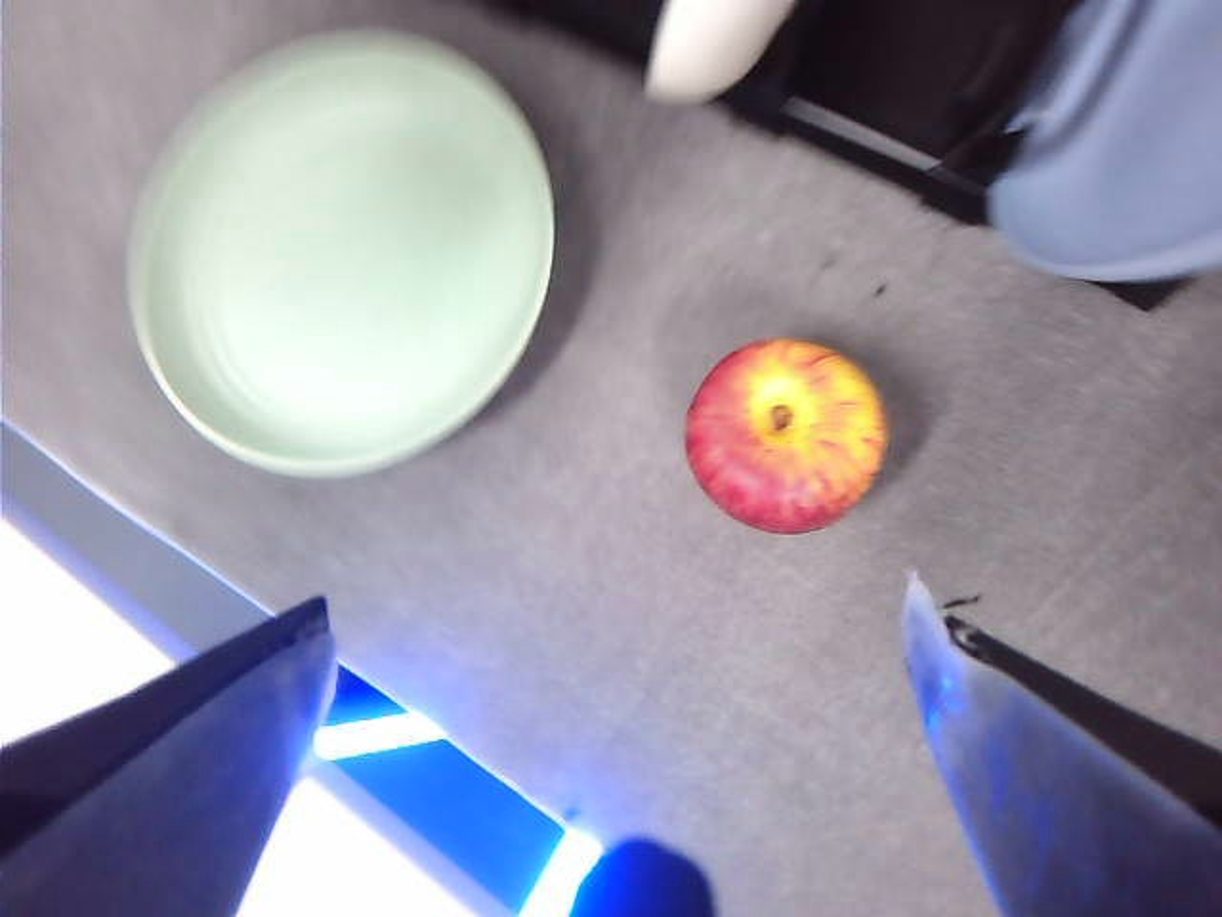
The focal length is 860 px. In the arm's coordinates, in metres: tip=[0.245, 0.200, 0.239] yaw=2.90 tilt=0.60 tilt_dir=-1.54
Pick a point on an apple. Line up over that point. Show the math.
Apple: pixel (787, 421)
Where the gripper would land: (718, 630)
Error right in the image ≈ 0.029 m
Error up in the image ≈ 0.071 m
Image right, in the arm's axes = (cos(yaw), sin(yaw)) = (cos(2.90), sin(2.90)) = (-0.971, 0.239)
Image up, in the arm's axes = (-sin(yaw), cos(yaw)) = (-0.239, -0.971)
Move = error right · image right + error up · image up = 0.029 · (-0.971, 0.239) + 0.071 · (-0.239, -0.971) = (-0.045, -0.062) m
Goal = tip + move = (0.245, 0.200) + (-0.045, -0.062) = (0.200, 0.138) m
Distance to move = √((-0.045)² + (-0.062)²) = 0.077 m
Already lined up (within 0.02 m)? 0.077 ≥ 0.02, so no
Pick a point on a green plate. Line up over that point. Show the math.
Green plate: pixel (340, 266)
Where the gripper would land: (718, 630)
Error right in the image ≈ -0.169 m
Error up in the image ≈ 0.159 m
Image right, in the arm's axes = (cos(yaw), sin(yaw)) = (cos(2.90), sin(2.90)) = (-0.971, 0.239)
Image up, in the arm's axes = (-sin(yaw), cos(yaw)) = (-0.239, -0.971)
Move = error right · image right + error up · image up = -0.169 · (-0.971, 0.239) + 0.159 · (-0.239, -0.971) = (0.126, -0.195) m
Goal = tip + move = (0.245, 0.200) + (0.126, -0.195) = (0.371, 0.005) m
Distance to move = √(0.126² + (-0.195)²) = 0.232 m
Already lined up (within 0.02 m)? 0.232 ≥ 0.02, so no
